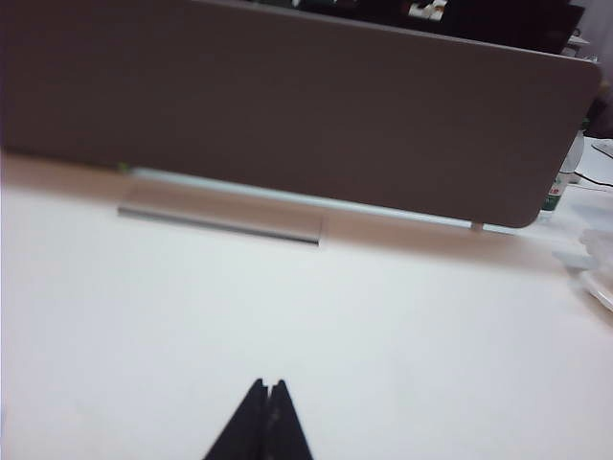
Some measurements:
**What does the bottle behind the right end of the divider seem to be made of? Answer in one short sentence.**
It seems to be made of clear plastic.

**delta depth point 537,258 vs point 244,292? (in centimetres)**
21 cm.

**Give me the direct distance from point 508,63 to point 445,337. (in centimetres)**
Somewhere around 46 cm.

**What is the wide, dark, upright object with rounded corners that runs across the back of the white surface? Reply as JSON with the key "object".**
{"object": "desk divider panel"}

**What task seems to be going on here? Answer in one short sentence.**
No clear task is under way, as the gripper is just facing a mostly empty white desk.

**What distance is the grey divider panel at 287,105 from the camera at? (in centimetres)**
About 78 cm from the camera.

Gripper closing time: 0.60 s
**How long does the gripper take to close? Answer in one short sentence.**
The gripper takes 0.60 s to close.

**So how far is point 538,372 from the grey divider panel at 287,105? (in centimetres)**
Just about 59 cm.

